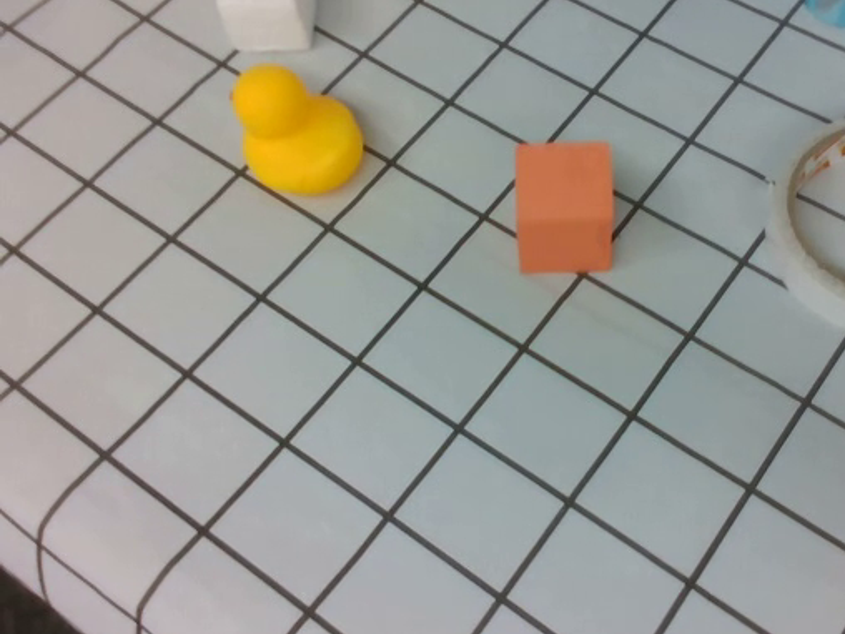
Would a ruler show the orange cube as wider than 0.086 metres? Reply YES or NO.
NO.
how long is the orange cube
The longest visible dimension of the orange cube is 0.049 metres.
